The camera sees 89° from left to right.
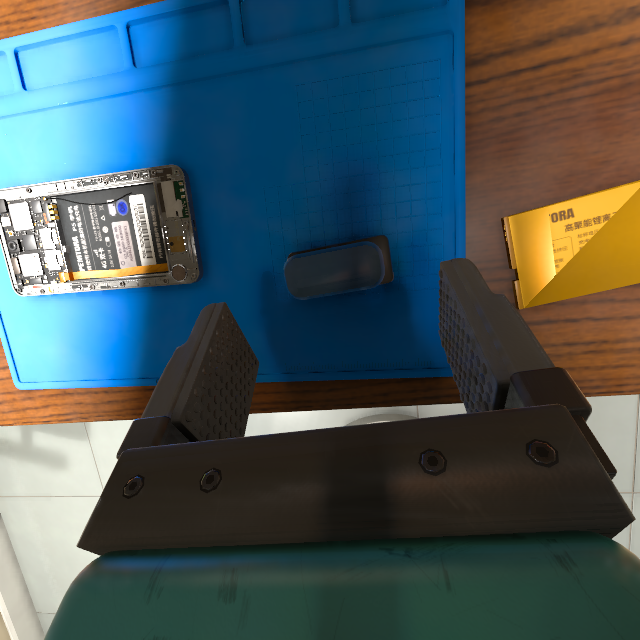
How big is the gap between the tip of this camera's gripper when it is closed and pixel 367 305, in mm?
84

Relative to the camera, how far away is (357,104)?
18.7 cm

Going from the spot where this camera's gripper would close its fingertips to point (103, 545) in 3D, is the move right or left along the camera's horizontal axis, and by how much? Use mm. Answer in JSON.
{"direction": "left", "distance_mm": 47}

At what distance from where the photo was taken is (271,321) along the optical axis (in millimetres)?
222

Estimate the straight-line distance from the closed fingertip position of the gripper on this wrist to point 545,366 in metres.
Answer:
0.074

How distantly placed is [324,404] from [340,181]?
0.149 m

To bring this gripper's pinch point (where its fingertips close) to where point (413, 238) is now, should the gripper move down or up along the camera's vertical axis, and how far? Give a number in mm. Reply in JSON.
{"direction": "up", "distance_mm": 50}

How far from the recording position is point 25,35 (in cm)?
20.5

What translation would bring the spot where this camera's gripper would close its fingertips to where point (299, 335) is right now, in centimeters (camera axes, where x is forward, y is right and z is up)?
(9.0, -2.1, -1.1)

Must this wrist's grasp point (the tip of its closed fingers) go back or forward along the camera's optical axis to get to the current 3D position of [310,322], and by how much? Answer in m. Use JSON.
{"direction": "forward", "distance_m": 0.087}

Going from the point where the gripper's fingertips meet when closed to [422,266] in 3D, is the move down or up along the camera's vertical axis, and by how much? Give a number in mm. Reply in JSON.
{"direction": "up", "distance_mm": 33}

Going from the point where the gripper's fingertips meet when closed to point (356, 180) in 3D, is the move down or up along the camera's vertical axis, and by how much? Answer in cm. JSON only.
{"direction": "up", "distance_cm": 8.4}

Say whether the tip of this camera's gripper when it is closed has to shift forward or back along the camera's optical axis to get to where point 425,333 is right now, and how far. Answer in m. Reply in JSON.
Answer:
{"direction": "forward", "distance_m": 0.078}

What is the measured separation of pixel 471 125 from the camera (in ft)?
0.602

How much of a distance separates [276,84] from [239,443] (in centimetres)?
20.6

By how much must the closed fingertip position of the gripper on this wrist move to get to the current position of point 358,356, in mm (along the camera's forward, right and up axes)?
(87, 19, -25)

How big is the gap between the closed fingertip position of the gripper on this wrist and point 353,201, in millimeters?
100

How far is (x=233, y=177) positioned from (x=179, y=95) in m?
0.058

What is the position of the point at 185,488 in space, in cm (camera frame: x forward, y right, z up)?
(6.5, -2.7, -3.4)

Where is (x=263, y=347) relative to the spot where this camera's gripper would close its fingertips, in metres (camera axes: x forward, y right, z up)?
(0.096, -0.046, -0.020)
